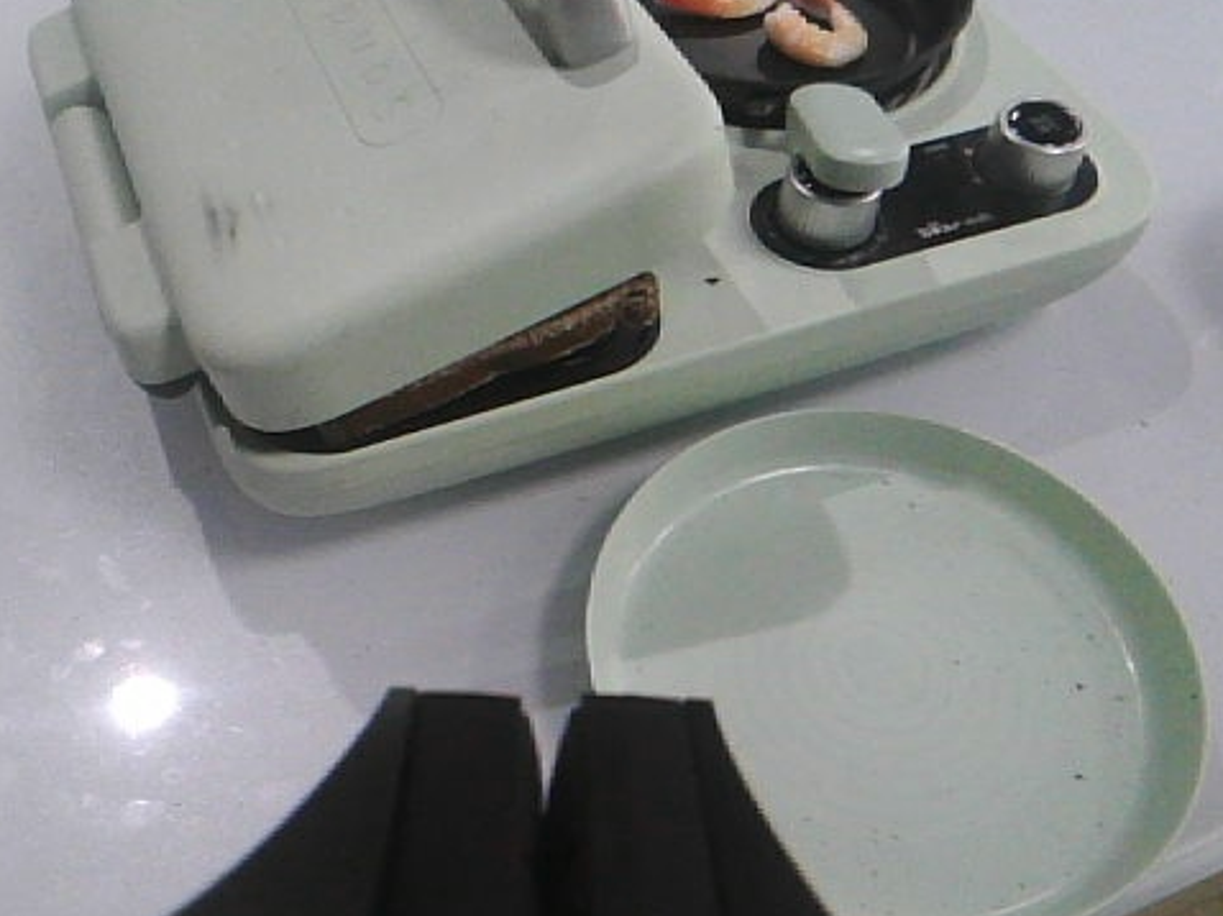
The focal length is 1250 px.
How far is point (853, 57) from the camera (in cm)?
49.6
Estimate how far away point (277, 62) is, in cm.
39.4
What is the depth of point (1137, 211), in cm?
45.1
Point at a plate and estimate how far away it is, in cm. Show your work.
Location: (945, 669)
Edge pixels: (689, 448), (1136, 876)
Span in the image = √((1136 − 689)² + (876 − 448)²) = 619 px
Physical span ≈ 18.2 cm
Distance from the camera = focal length × physical span / span in the image = 1250 × 18.2 / 619 = 36.8 cm
